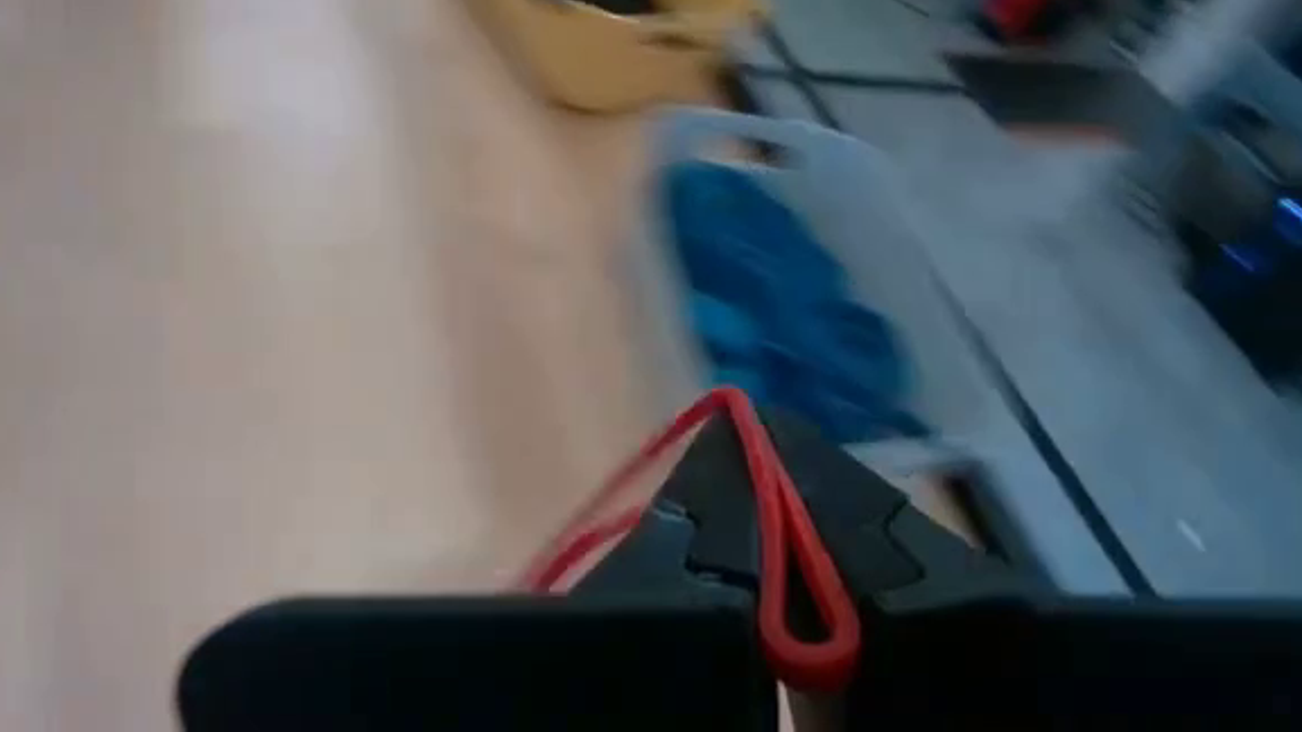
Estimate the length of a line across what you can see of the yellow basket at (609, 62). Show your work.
True size ~ 18.2 cm
Edges: (484, 14), (762, 14)
Size in pixels = 762 - 484 = 278 px
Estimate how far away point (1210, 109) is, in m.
2.65
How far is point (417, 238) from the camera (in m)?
0.37
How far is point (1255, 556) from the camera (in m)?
1.80
